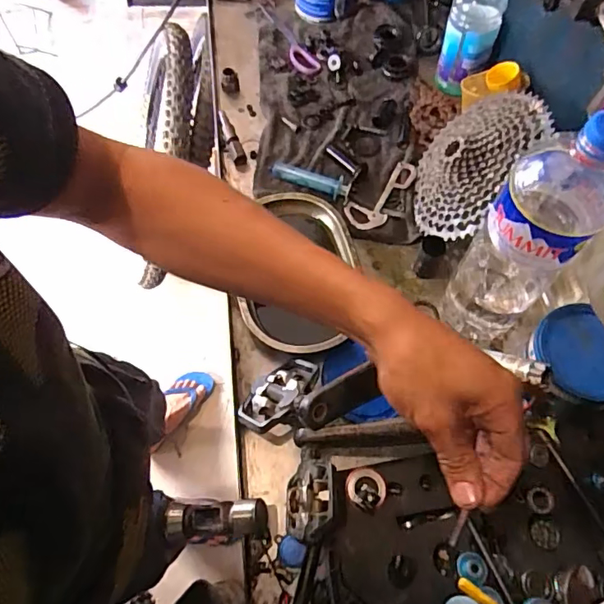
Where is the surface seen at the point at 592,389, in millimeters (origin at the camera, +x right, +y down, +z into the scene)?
(289, 88, 500)

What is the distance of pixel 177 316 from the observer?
1.430 meters

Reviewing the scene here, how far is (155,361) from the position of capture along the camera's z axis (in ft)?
4.582

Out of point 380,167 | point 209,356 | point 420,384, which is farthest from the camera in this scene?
point 209,356

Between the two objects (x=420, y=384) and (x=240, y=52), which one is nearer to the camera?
(x=420, y=384)

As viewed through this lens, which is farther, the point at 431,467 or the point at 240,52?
the point at 240,52

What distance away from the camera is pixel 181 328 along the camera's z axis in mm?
1429

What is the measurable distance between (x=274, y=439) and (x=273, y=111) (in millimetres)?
488

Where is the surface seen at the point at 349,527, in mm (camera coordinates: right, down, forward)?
(45, 216, 474)

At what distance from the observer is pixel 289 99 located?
0.773m

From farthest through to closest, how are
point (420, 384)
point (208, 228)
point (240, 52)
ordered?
point (240, 52), point (208, 228), point (420, 384)

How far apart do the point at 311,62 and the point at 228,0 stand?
216 mm

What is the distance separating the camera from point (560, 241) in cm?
40.6

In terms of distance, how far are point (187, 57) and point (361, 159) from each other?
0.605m

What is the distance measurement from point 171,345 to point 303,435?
0.983 metres

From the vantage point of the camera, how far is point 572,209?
0.463m

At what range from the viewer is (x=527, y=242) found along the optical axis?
1.391 ft

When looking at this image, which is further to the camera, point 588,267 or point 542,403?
point 588,267

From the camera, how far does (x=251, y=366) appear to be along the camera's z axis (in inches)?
23.50

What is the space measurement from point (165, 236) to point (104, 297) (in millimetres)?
1095

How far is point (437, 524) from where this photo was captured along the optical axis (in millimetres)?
480

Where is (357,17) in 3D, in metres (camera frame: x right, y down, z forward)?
(0.091, -0.472, 0.843)

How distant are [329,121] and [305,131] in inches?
1.60
